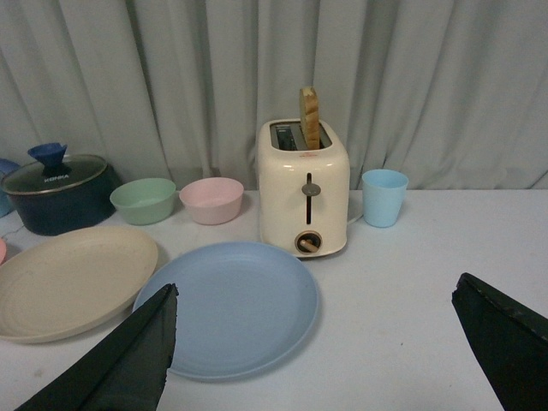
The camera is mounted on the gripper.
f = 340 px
Say whether the blue plate at (232, 308) is left of the gripper. Answer yes or no.
Answer:
yes
depth of the blue plate at (232, 308)
Give it in cm.
Answer:
43.1 cm
On the wrist camera, does the arm need to shift up or down to be pointed dead at the blue plate at (232, 308)?
Answer:
down
